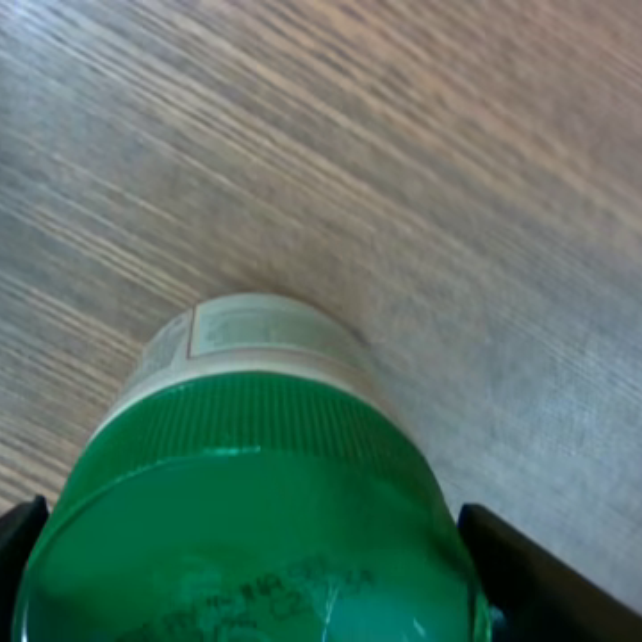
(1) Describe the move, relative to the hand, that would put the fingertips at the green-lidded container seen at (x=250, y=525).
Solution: right: 0.000 m / up: 0.021 m / back: 0.020 m
